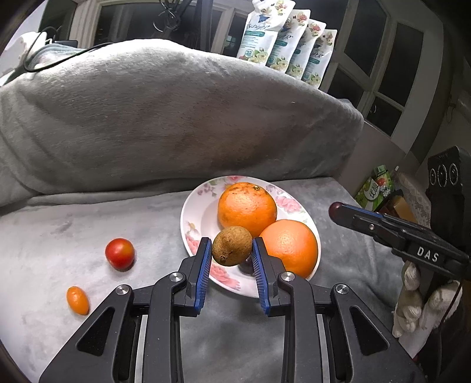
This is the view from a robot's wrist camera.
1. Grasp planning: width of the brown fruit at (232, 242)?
2.6 cm
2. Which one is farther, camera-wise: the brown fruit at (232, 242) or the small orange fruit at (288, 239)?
The small orange fruit
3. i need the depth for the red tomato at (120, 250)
14.7 cm
